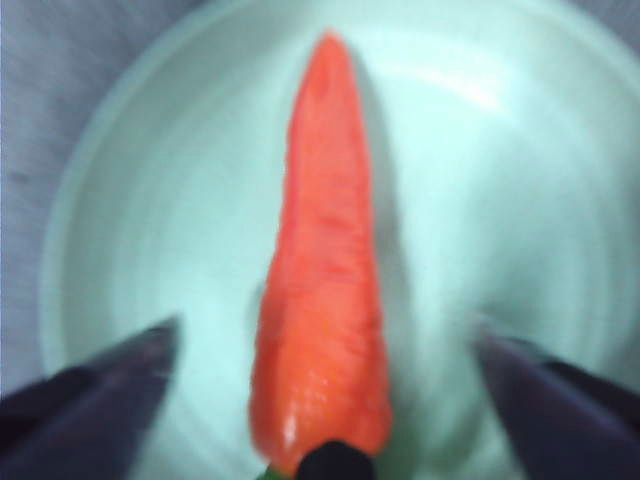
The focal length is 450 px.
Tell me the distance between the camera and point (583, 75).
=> Maybe 134 mm.
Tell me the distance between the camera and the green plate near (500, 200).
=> Maybe 151 mm.
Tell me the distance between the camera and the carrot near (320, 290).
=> Maybe 125 mm.
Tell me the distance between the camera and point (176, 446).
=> Maybe 163 mm.
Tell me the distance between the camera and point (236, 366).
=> Maybe 163 mm.
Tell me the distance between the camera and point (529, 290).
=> Maybe 147 mm.
